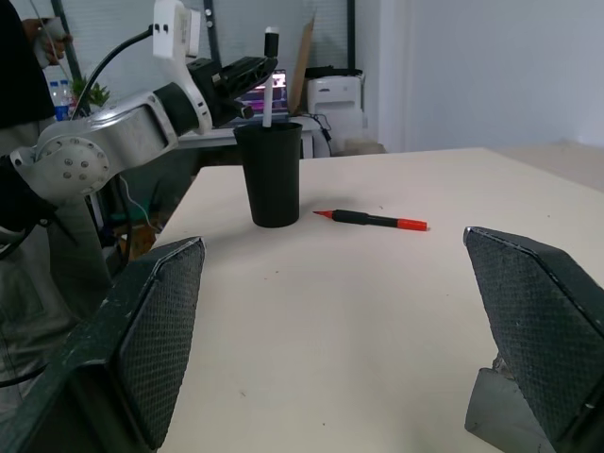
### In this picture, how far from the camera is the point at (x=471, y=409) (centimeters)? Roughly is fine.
Its depth is about 18 cm.

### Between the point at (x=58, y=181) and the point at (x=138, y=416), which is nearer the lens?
The nearer one is the point at (x=138, y=416).

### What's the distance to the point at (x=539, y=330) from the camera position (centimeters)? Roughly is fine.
7 cm.

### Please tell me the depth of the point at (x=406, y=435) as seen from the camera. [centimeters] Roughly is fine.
Around 20 cm.

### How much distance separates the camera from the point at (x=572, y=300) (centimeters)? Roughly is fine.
6 cm from the camera.

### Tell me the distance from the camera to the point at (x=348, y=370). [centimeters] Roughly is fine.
Around 24 cm.

